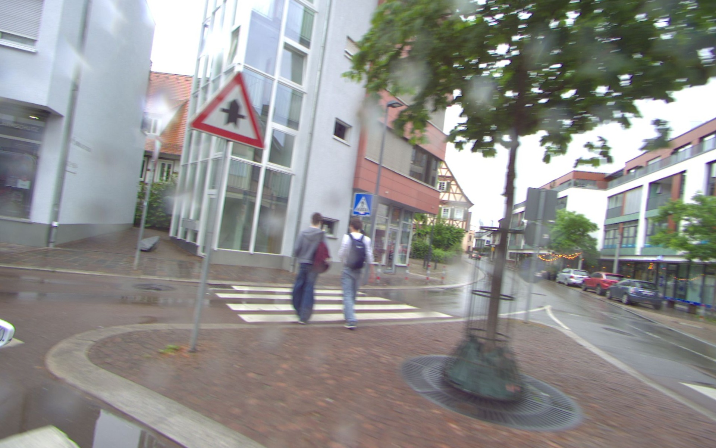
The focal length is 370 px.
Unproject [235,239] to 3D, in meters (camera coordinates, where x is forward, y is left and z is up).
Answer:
(13.71, 4.60, -0.19)

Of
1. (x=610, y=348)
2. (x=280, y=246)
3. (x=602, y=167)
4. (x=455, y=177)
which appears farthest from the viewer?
(x=455, y=177)

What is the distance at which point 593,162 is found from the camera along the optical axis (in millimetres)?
4902

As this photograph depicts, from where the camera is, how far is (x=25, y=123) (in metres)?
10.5

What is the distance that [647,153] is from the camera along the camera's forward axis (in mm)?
3785

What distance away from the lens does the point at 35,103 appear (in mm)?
8794

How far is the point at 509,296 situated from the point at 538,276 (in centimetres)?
516

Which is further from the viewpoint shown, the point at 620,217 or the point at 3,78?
the point at 620,217

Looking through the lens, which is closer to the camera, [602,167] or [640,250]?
[602,167]

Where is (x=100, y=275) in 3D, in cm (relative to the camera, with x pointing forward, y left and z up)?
(788, 555, -85)

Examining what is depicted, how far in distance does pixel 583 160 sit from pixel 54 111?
1174cm

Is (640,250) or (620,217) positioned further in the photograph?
(620,217)

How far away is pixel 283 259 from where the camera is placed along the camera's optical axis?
13.6 meters

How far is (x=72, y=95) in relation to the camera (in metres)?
10.0

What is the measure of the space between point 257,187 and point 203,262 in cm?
400

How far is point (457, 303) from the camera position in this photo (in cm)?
1124

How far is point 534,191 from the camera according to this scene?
867cm

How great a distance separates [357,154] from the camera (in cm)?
1471

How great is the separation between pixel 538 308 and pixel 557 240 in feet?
79.9

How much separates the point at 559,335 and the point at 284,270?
8973mm

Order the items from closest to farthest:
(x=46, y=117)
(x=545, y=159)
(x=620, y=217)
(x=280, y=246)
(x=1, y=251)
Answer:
(x=545, y=159) → (x=1, y=251) → (x=46, y=117) → (x=280, y=246) → (x=620, y=217)

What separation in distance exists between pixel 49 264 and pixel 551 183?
4977cm

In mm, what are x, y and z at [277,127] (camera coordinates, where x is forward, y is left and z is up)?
(4093, 915, 1143)
